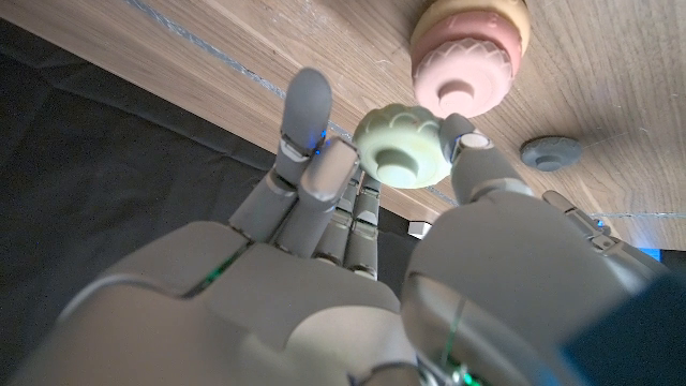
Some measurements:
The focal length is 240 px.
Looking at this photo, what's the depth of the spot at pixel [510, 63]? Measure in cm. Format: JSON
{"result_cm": 17.1}
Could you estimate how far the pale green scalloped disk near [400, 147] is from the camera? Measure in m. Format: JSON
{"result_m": 0.128}
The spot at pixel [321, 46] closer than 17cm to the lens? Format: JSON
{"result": false}
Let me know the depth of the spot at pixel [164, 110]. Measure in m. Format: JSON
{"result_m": 0.481}
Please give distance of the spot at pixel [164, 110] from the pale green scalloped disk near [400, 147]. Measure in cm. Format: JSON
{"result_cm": 54.8}
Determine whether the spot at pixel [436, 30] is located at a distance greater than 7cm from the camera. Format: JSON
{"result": true}
